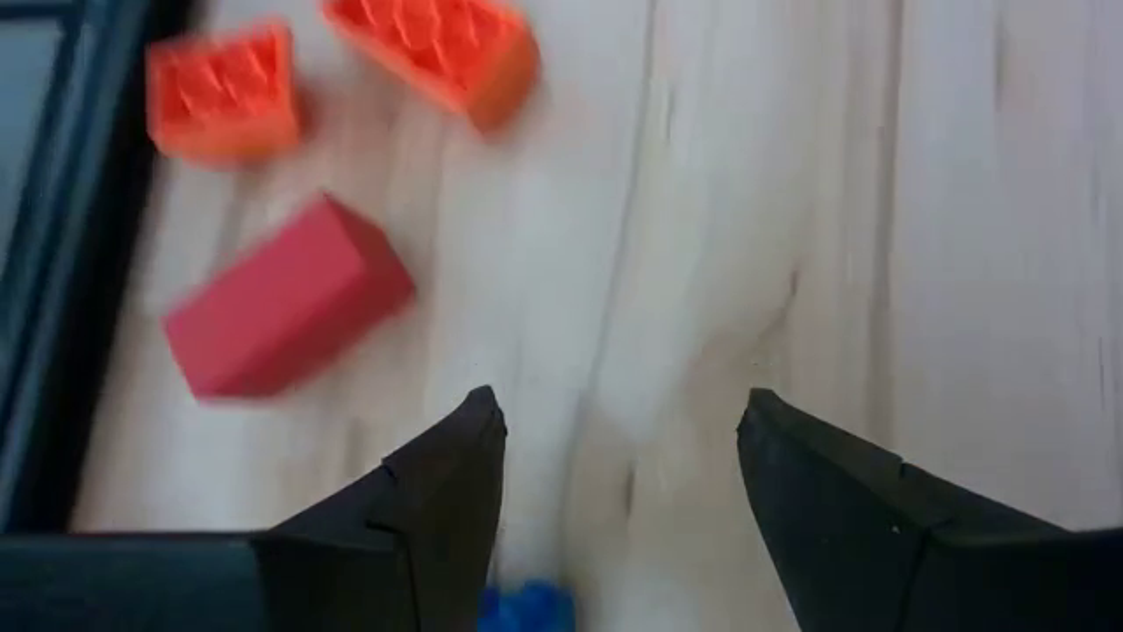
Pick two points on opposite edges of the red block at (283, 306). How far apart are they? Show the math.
Real size ≈ 3.8 cm
Opposite edges: (246, 257), (325, 362)
Apparent size = √((325 - 246)² + (362 - 257)²) = 131 px
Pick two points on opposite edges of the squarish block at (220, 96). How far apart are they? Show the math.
Real size ≈ 3.9 cm
Opposite edges: (215, 39), (227, 163)
Apparent size = √((227 - 215)² + (163 - 39)²) = 125 px
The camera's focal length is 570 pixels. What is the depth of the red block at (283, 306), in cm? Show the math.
Distance = focal length · real size / apparent size = 570 · 3.8 / 131 = 16.5 cm
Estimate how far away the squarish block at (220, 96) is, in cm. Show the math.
Distance = focal length · real size / apparent size = 570 · 3.9 / 125 = 17.8 cm
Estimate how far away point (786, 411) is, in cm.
9.3
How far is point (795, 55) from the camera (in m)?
0.166
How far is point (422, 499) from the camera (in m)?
0.065
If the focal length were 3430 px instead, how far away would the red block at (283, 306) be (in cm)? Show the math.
Distance = focal length · real size / apparent size = 3430 · 3.8 / 131 = 99.5 cm
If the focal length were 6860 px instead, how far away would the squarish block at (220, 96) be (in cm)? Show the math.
Distance = focal length · real size / apparent size = 6860 · 3.9 / 125 = 214.0 cm
